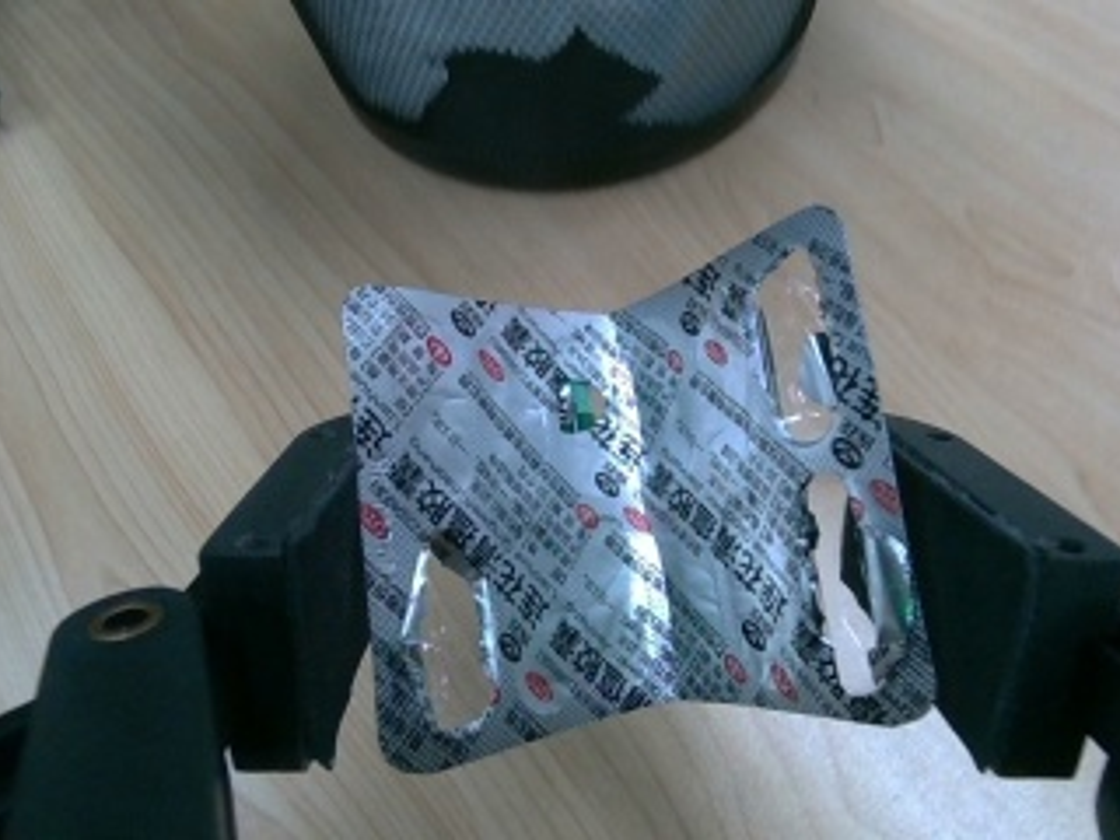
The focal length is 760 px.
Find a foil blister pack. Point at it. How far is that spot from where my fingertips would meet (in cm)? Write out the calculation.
Where the fingertips would meet: at (611, 463), depth ≈ 11.2 cm
Foil blister pack: at (610, 456), depth ≈ 8.7 cm
Ahead = object depth − fingertip depth = 8.7 − 11.2 = -2.5 cm
Right of the fingertips ≈ -0.2 cm
Down from the fingertips ≈ -0.2 cm
Straight-line distance = √(ahead² + right² + down²) = √((-2.5)² + (-0.2)² + (-0.2)²) = 2.5 cm
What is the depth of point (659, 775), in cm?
18.4
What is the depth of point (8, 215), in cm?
28.3
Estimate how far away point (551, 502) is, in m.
0.084
